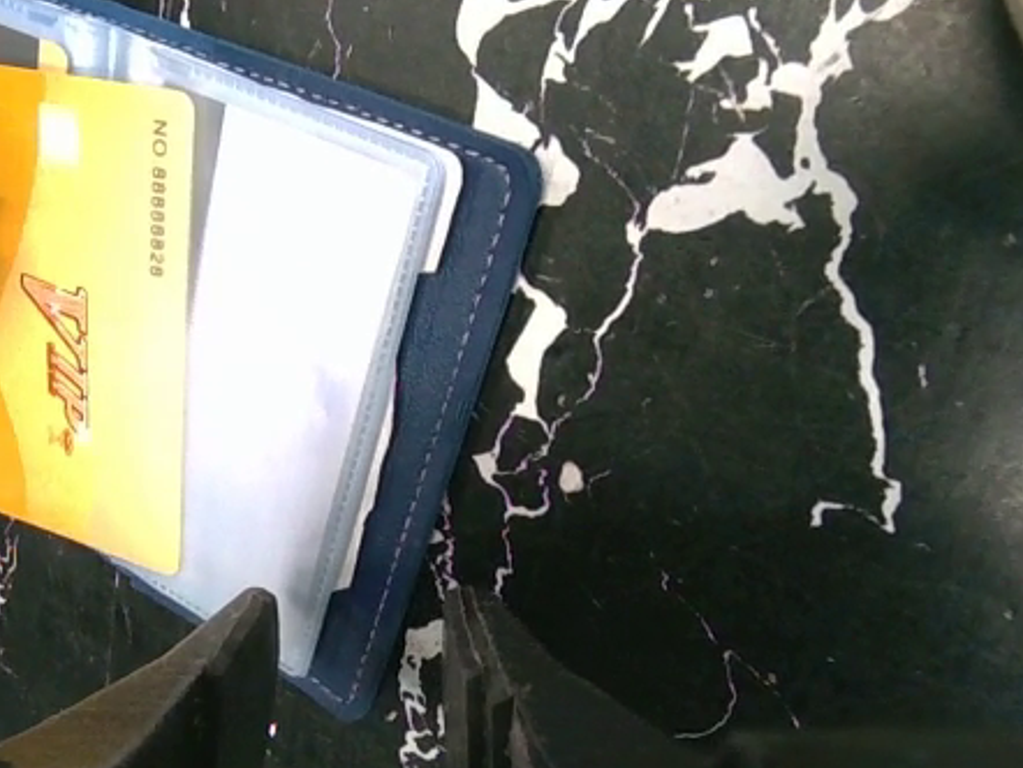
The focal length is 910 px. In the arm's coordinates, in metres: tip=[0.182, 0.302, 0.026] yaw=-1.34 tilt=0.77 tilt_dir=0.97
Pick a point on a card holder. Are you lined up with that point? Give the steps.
Card holder: pixel (431, 343)
Spot straight below the gripper: (379, 591)
Error right in the image ≈ 0.009 m
Error up in the image ≈ 0.042 m
Image right, in the arm's axes = (cos(yaw), sin(yaw)) = (cos(-1.34), sin(-1.34)) = (0.229, -0.973)
Image up, in the arm's axes = (-sin(yaw), cos(yaw)) = (0.973, 0.229)
Move = error right × image right + error up × image up = 0.009 × (0.229, -0.973) + 0.042 × (0.973, 0.229) = (0.043, 0.001) m
New position = tip + move = (0.182, 0.302) + (0.043, 0.001) = (0.225, 0.303) m
Length of the move = √(0.043² + 0.001²) = 0.043 m
Lined up (within 0.02 m)? 0.043 ≥ 0.02, so no
